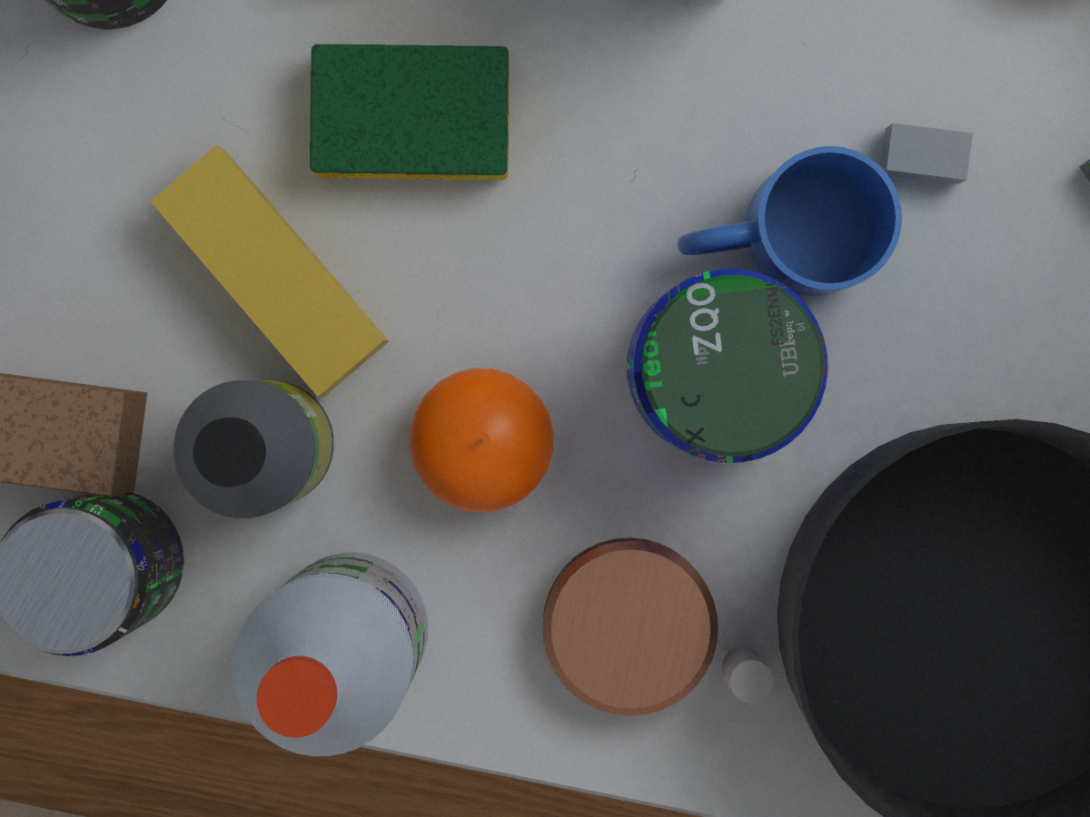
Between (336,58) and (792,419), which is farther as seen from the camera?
(336,58)

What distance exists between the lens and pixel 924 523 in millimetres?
1343

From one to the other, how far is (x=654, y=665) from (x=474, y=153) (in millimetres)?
262

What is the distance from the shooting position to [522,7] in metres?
1.344

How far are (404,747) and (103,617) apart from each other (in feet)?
0.687

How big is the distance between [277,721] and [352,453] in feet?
1.037

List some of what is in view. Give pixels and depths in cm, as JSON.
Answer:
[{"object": "block", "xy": [269, 270], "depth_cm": 130.4}, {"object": "jar", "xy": [87, 572], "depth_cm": 119.8}]

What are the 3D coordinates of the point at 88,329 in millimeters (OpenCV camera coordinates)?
(-226, -39, 1346)

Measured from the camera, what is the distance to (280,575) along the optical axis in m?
1.347

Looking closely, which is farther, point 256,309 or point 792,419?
point 256,309

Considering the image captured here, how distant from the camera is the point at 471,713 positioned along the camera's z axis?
1.348 meters

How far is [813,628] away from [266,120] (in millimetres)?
370

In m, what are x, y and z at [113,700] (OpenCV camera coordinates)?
(-0.313, 0.212, 1.967)

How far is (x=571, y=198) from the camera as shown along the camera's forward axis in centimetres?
134.5

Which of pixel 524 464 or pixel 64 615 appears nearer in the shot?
pixel 64 615

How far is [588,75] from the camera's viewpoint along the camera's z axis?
1.345 metres

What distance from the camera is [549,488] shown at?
1.347 meters

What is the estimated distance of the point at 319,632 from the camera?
111.8 centimetres
